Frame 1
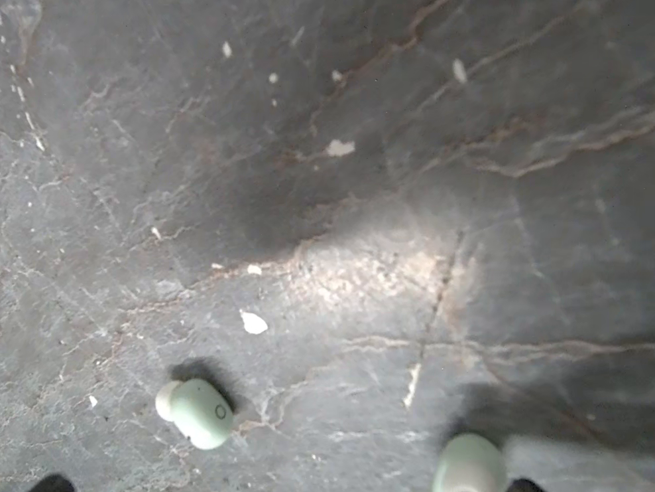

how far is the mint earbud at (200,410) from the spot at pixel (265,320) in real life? 36 millimeters
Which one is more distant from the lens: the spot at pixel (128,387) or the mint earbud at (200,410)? The spot at pixel (128,387)
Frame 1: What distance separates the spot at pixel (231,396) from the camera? 143 millimeters
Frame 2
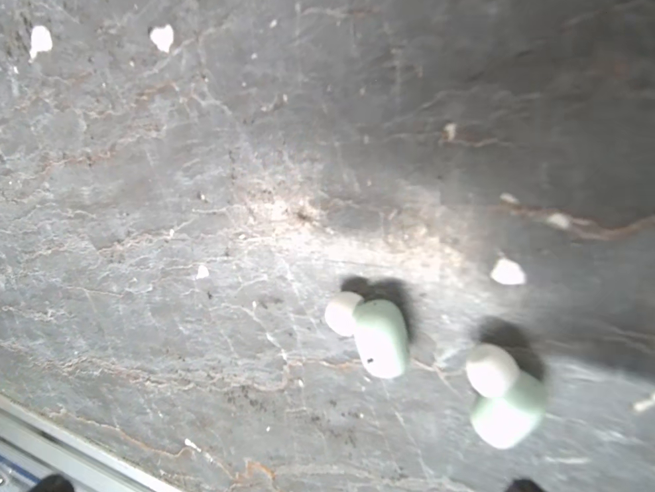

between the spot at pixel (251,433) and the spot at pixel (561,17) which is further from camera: The spot at pixel (251,433)
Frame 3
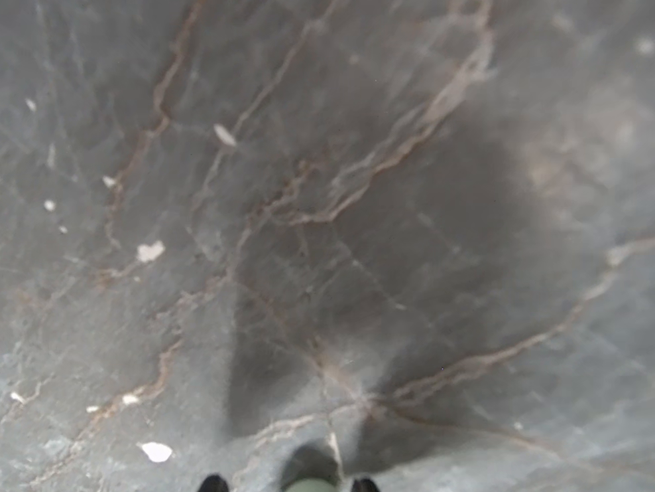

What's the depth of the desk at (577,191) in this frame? 68 millimeters
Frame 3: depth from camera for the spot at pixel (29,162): 74 millimeters
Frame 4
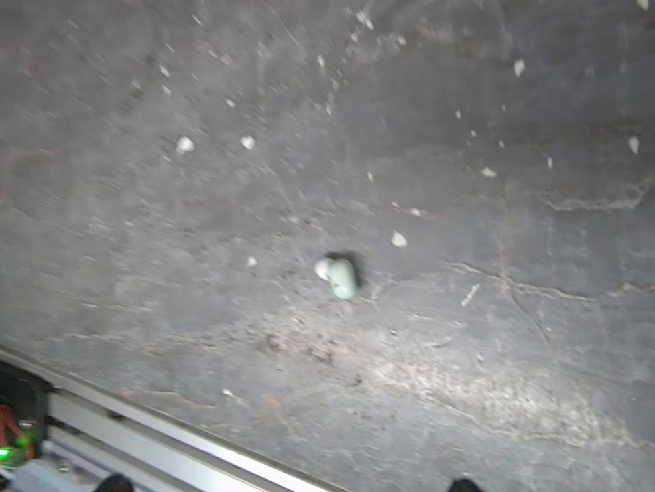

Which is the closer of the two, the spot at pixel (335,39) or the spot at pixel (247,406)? The spot at pixel (335,39)
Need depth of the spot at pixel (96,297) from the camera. 353 millimeters
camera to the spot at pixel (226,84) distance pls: 286 millimeters
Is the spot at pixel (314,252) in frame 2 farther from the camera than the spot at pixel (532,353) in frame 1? Yes
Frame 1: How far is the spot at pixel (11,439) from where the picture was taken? 223 millimeters
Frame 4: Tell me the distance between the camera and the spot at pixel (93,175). 342 millimeters
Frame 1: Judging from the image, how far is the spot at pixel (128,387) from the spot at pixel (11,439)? 119 millimeters
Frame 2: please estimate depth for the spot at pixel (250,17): 115 millimeters
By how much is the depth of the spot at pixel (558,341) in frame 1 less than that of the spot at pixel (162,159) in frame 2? 45 millimeters
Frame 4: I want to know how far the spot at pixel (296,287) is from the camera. 280 millimeters
